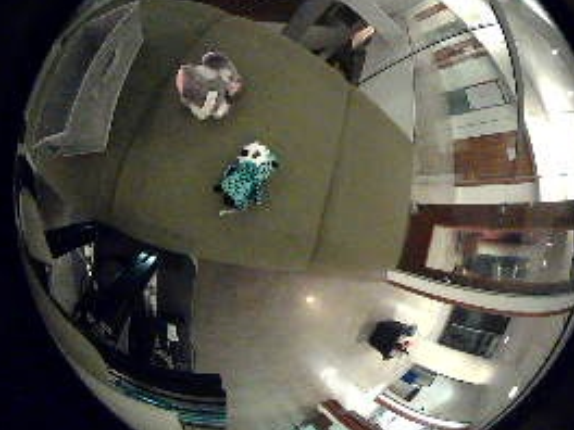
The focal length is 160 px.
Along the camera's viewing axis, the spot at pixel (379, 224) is sixty-three centimetres out.
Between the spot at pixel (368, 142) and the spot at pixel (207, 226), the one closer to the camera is the spot at pixel (207, 226).
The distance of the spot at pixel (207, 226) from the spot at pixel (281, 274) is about seventy-two centimetres.
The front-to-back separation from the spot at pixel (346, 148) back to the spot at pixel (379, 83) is one hundred ninety-one centimetres.
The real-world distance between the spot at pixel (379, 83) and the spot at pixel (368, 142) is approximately three hundred fifty-two centimetres.
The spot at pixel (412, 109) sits one hundred seventy-one centimetres from the camera.
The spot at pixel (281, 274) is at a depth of ninety-nine centimetres.
